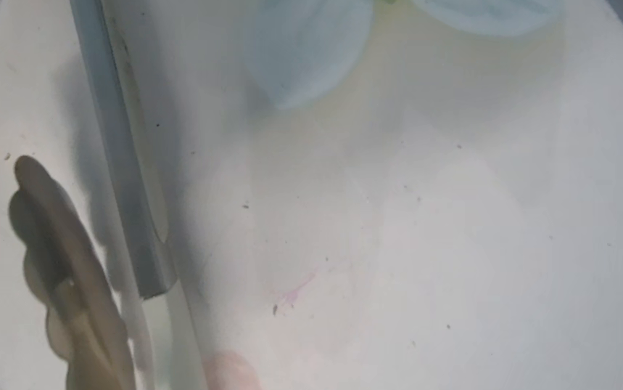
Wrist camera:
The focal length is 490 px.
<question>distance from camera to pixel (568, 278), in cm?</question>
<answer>15.3 cm.</answer>
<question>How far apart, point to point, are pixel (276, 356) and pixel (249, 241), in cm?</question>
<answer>3.4 cm.</answer>
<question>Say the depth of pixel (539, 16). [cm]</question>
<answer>14.3 cm.</answer>
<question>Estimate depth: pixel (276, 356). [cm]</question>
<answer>15.5 cm.</answer>
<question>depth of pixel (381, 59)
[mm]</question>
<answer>144 mm.</answer>
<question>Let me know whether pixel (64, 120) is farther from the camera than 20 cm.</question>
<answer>No.</answer>
